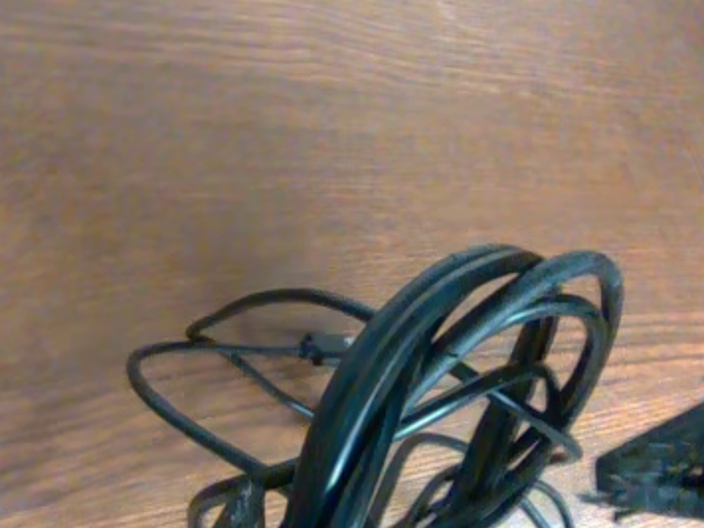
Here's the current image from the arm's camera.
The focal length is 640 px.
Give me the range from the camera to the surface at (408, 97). 34.3cm.
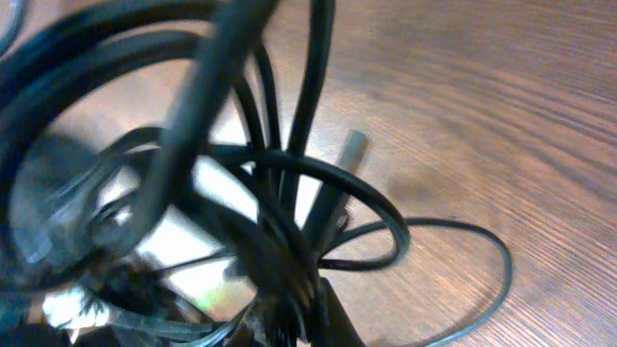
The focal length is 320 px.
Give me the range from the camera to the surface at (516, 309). 16.7cm.
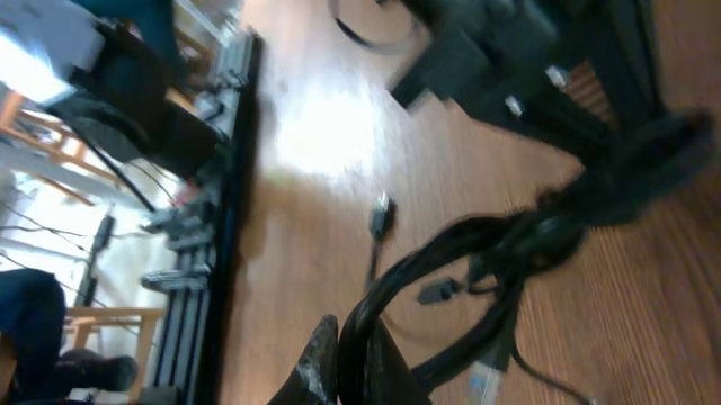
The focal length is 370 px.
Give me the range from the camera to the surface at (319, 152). 35.4cm.
